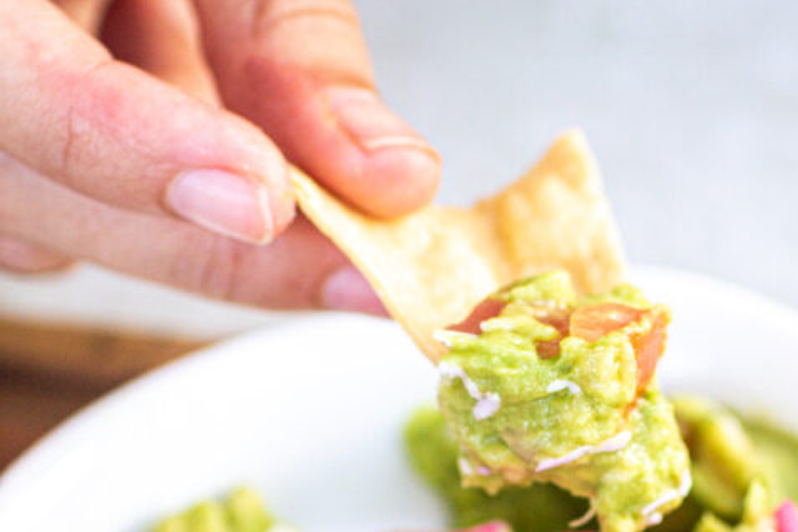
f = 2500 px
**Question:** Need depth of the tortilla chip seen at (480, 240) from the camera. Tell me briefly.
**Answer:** It's roughly 32.6cm from the lens.

